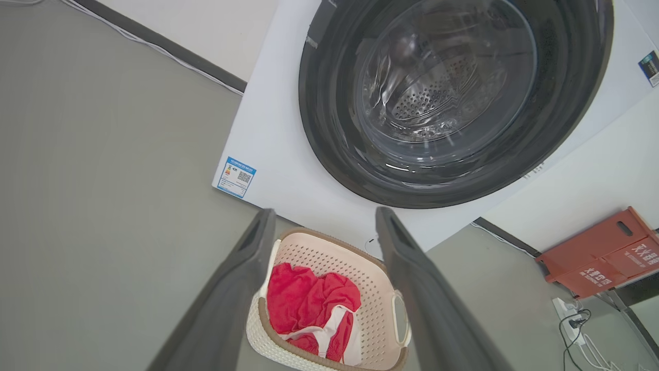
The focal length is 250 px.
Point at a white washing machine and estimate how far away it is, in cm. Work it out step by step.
Position in the image: (422, 99)
Endpoints: (231, 127), (603, 127)
Span in the image = 603 - 231 = 372 px
Actual span: about 74.0 cm
Depth = focal length * actual span / span in the image = 250 * 74.0 / 372 = 49.7 cm
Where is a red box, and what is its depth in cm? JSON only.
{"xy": [609, 254], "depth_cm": 136.5}
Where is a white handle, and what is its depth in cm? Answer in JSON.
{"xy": [403, 343], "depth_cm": 46.8}
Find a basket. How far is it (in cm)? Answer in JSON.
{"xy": [307, 249], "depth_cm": 58.1}
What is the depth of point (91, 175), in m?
0.53
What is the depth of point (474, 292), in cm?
101.4
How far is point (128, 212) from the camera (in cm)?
52.5
